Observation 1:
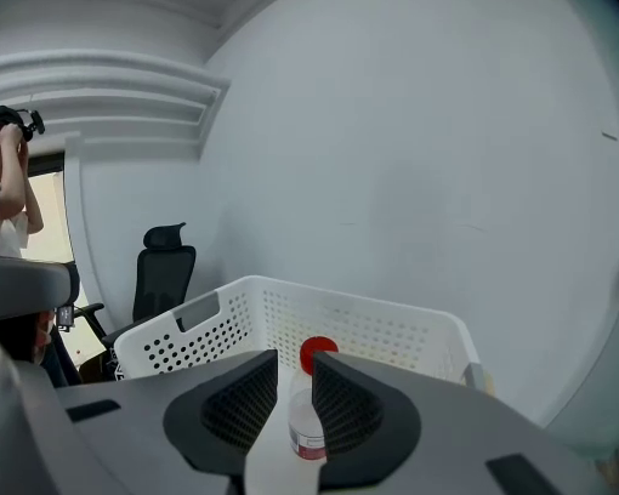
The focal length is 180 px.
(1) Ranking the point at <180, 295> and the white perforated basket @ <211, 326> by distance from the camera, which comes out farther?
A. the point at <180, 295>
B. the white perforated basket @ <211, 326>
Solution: A
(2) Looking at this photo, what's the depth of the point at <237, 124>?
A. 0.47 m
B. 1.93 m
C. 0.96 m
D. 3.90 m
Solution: C
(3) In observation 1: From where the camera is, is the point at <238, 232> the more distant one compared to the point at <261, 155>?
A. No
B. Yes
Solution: B
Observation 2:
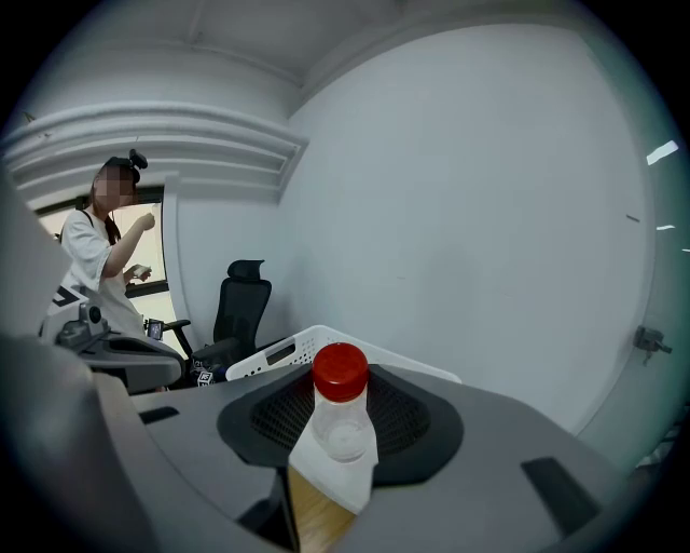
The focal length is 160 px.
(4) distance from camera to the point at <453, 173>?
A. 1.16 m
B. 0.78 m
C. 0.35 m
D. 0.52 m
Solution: D
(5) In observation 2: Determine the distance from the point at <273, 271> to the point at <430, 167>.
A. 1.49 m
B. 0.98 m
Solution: A
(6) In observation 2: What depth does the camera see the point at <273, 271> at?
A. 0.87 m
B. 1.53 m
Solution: B
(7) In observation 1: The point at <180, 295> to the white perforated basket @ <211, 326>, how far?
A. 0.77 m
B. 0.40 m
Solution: A
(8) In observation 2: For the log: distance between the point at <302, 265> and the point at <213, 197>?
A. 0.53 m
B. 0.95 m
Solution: B
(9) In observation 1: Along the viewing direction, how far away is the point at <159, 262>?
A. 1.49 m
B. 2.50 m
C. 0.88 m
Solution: C
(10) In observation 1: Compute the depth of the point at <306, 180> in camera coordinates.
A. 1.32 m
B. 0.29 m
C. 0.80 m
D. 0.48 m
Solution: C
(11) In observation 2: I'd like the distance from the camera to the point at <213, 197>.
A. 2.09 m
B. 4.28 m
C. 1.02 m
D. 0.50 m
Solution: C
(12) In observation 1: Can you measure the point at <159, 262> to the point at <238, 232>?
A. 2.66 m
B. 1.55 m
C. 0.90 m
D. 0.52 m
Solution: D
